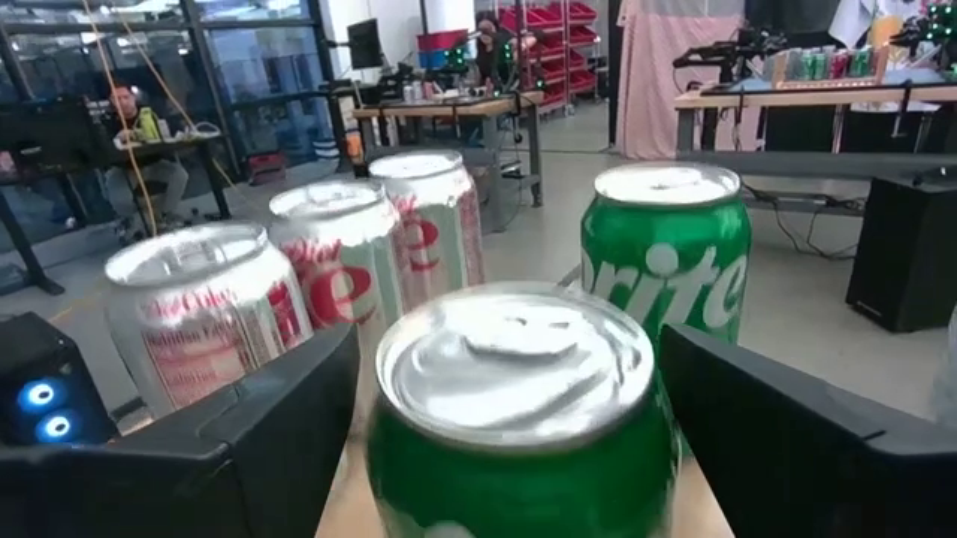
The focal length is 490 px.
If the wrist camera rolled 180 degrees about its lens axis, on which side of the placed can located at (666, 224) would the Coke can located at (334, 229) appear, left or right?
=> right
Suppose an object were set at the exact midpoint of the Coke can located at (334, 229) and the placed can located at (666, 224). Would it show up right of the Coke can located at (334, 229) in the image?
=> yes
